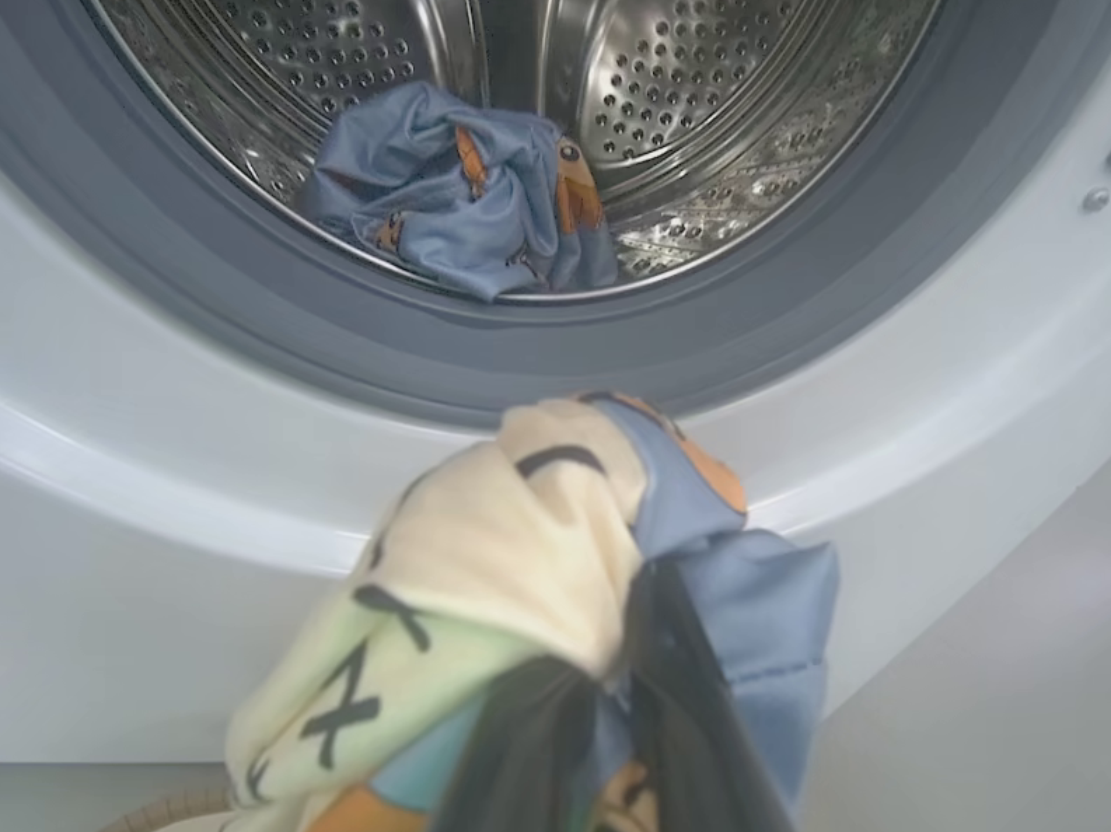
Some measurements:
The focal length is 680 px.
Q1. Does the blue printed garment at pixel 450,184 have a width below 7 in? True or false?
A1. true

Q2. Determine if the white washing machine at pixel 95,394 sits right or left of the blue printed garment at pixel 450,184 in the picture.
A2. left

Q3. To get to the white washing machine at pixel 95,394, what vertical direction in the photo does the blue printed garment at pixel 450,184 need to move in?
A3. down

